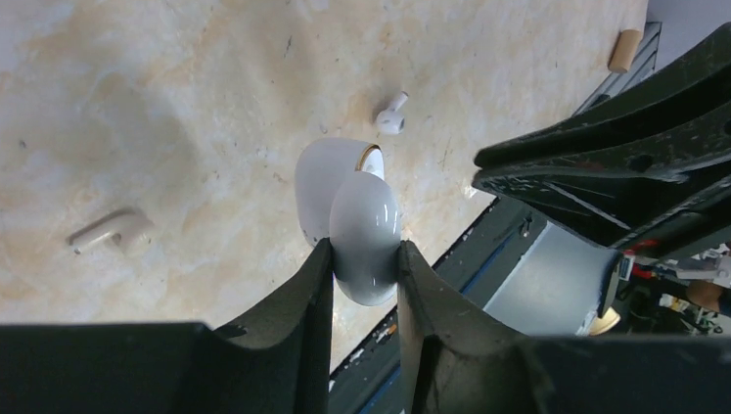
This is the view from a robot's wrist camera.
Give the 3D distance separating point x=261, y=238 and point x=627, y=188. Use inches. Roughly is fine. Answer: 7 in
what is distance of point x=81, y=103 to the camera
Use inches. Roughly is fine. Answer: 6 in
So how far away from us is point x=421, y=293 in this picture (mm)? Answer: 97 mm
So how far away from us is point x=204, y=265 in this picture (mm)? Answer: 221 mm
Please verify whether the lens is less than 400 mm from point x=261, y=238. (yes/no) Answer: yes
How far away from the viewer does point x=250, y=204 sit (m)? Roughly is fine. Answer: 0.23 m
